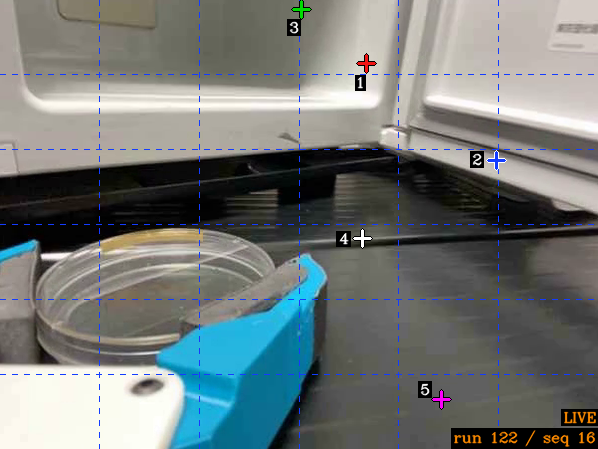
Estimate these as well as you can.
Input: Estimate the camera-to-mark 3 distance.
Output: 441 mm, roughly.
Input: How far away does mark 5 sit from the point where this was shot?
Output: Depth: 164 mm.
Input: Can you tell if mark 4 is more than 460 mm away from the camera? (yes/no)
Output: No
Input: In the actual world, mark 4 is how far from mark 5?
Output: approx 143 mm
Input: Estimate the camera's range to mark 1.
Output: 388 mm, roughly.
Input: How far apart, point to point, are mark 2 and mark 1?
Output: Roughly 144 mm.
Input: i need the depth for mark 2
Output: 312 mm.
